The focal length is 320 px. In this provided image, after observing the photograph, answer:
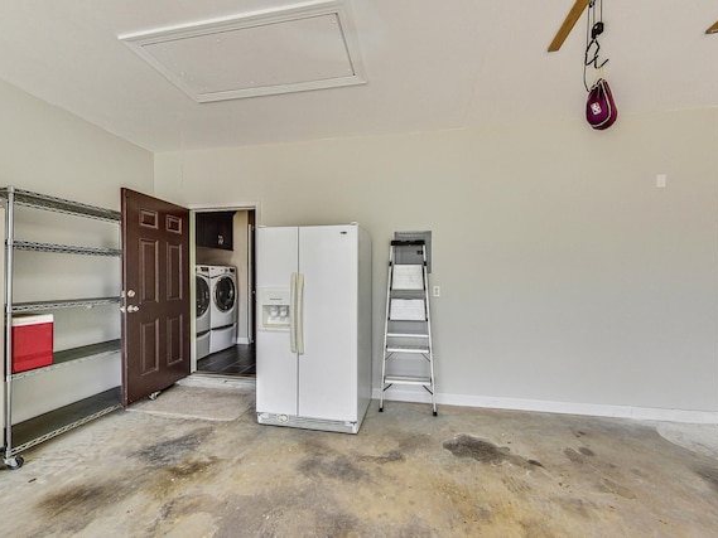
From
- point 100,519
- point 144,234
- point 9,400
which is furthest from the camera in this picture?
point 144,234

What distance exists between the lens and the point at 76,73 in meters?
2.40

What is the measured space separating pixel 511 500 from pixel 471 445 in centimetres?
61

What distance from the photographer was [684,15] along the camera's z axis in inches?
72.2

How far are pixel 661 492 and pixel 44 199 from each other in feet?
15.4

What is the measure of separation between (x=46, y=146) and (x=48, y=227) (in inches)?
27.9

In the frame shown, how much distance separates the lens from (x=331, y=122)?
3.17 meters

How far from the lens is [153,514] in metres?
1.77

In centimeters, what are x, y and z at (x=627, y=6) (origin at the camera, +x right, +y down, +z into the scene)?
(148, -145, 176)

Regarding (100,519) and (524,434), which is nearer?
(100,519)

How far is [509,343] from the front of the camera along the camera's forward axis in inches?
125

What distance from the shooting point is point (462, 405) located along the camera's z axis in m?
3.25

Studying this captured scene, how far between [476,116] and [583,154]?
43.0 inches

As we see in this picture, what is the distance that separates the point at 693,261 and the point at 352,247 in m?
3.07

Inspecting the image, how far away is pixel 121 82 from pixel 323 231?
1946 mm

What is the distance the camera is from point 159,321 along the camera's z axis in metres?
3.37

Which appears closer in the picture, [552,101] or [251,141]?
[552,101]

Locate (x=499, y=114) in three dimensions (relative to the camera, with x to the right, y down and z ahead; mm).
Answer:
(1312, -1454, 2996)

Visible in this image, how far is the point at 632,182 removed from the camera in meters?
2.99

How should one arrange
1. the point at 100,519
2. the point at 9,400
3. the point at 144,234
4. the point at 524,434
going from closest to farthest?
the point at 100,519 < the point at 9,400 < the point at 524,434 < the point at 144,234

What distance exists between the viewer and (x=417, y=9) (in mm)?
1793

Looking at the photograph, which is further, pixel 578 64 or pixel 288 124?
pixel 288 124

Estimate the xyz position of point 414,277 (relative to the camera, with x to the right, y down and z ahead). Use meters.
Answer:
(0.57, 0.09, 3.26)
